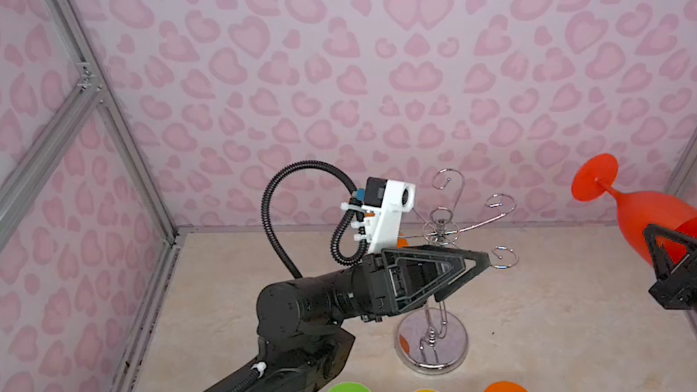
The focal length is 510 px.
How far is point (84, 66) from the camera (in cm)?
90.9
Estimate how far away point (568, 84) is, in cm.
99.3
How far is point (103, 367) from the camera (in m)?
1.008
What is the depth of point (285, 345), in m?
0.522
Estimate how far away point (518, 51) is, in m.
0.943
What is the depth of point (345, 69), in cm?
96.8
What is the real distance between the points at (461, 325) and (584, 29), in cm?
59.1
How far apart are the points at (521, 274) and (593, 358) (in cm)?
23.6
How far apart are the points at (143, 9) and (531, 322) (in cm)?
92.7
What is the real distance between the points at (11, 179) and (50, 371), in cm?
32.3
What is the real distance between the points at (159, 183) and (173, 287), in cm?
24.1
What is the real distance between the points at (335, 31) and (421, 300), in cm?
63.8
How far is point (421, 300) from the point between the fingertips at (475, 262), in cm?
7.1
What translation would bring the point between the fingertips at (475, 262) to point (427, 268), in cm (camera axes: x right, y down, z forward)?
-4.2, 0.6, 6.8
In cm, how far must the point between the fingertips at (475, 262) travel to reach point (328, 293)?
15.8
